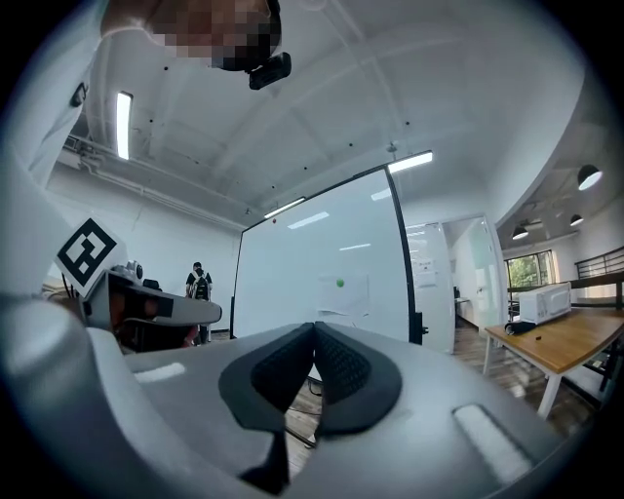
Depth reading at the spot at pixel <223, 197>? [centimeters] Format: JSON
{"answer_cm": 337}
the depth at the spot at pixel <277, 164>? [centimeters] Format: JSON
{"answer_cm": 281}
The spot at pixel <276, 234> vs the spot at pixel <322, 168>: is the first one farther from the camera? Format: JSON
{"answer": false}
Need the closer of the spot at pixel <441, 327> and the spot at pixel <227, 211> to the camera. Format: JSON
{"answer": "spot at pixel <441, 327>"}
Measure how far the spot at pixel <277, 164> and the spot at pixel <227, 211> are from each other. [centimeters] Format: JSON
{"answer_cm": 205}
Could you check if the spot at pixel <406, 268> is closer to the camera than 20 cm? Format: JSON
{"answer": false}
